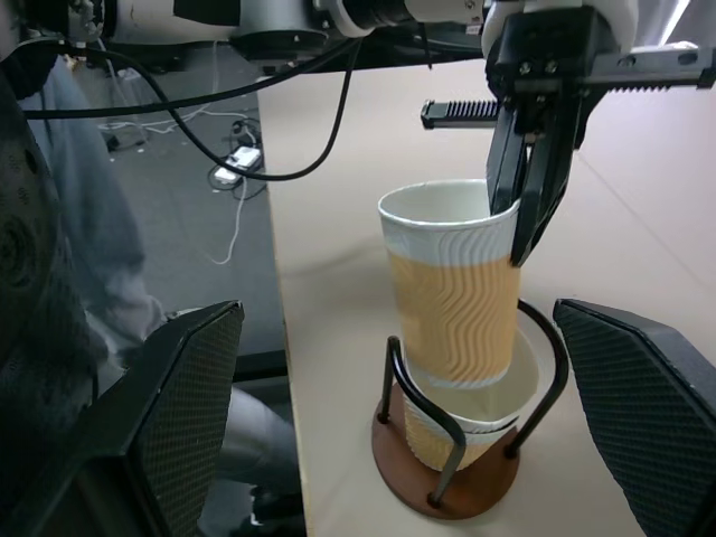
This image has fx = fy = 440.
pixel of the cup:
(453, 291)
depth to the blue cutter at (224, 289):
Not in view
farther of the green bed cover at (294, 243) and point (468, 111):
No green bed cover in this image
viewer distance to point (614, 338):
8.0 centimetres
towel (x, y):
Towel not found
